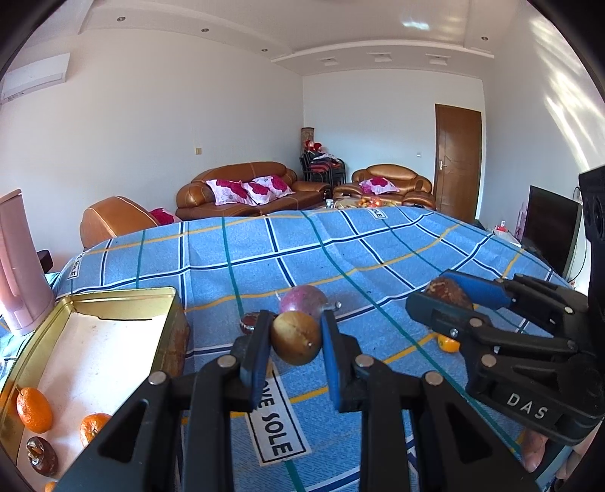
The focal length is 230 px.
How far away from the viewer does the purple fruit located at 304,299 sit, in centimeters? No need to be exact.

~22cm.

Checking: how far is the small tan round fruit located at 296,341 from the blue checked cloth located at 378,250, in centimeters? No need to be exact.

~32cm.

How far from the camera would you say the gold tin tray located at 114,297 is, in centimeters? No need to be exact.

~21cm.

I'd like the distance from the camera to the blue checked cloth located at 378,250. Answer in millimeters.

~381mm.

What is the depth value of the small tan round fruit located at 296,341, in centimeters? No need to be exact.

~10cm.

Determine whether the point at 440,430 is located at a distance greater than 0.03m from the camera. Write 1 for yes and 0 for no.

1

